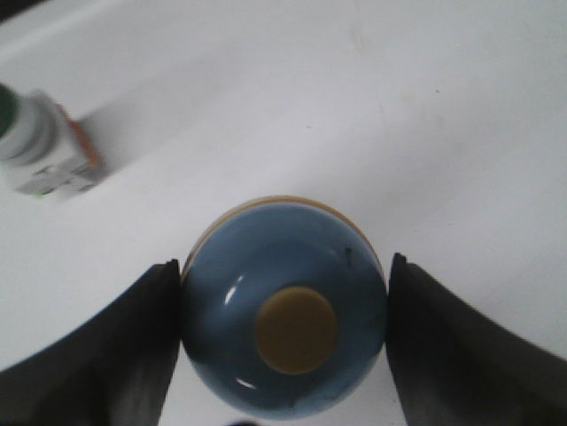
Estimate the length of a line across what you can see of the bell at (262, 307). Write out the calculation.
Real size ≈ 5.3 cm
Endpoints: (182, 307), (385, 307)
Apparent size = 385 - 182 = 203 px
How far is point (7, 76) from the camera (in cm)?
24.8
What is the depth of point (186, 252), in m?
0.23
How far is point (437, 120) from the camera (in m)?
0.26
